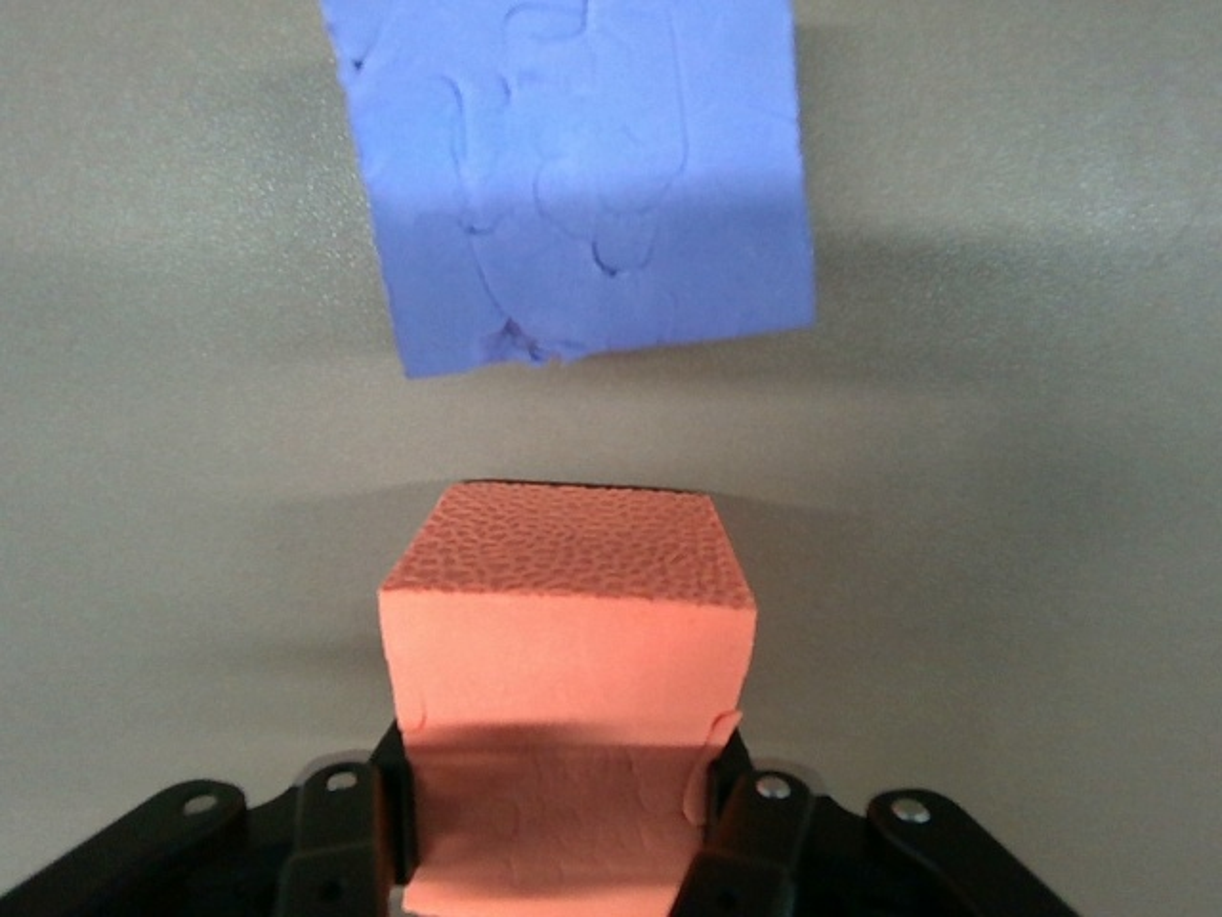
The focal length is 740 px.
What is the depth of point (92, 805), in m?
0.200
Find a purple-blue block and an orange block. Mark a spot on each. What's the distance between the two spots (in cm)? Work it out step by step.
Purple-blue block: at (583, 163), depth ≈ 10.1 cm
Orange block: at (569, 625), depth ≈ 11.2 cm
Difference in the image plane ≈ 6.6 cm
Depth difference = 11.2 − 10.1 = 1.1 cm
Straight-line distance = √(difference in the image plane² + depth difference²) = √(6.6² + 1.1²) = 6.7 cm
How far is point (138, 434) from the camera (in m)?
0.171
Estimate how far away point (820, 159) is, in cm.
15.6
